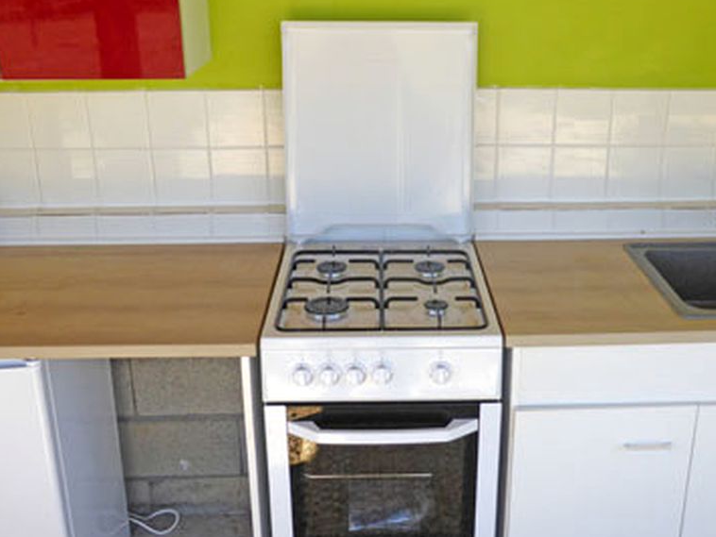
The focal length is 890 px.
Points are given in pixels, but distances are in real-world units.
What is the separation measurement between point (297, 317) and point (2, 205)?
1.05 m

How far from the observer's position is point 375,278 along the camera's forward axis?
90.0 inches

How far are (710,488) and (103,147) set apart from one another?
1.85 metres

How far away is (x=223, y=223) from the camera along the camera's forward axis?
8.48 feet

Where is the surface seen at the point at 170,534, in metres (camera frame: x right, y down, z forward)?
(-0.58, 0.82, 2.81)

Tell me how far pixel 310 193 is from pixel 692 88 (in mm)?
1127

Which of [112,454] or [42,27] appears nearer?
[42,27]

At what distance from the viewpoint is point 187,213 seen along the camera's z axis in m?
2.58

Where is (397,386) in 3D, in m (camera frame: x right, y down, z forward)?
(0.09, 0.27, 2.00)

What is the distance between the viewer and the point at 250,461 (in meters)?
2.15

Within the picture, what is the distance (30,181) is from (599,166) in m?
1.62

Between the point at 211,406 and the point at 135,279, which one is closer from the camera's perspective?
the point at 135,279

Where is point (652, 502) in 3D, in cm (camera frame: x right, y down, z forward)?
(72, 57, 215)

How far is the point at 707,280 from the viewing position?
2.49m

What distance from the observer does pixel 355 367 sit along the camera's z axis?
6.52 ft

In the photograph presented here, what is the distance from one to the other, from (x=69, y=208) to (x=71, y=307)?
0.52 metres

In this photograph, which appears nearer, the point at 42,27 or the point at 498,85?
the point at 42,27

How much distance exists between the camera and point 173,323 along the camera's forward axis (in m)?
2.07

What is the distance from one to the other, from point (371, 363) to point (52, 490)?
32.1 inches

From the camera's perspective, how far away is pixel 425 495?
2.11 meters

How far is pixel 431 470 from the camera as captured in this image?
2078mm
